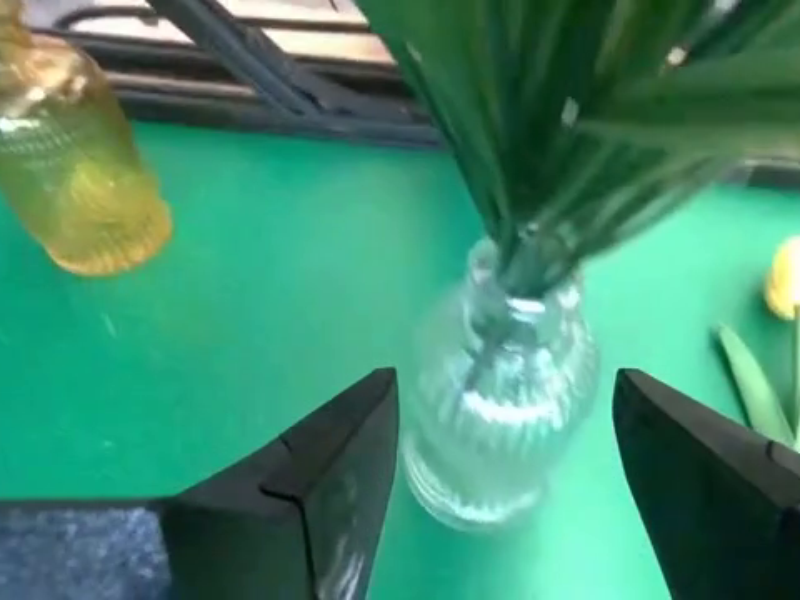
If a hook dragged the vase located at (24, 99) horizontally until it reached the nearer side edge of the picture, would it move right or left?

left

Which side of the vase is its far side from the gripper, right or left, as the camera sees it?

left

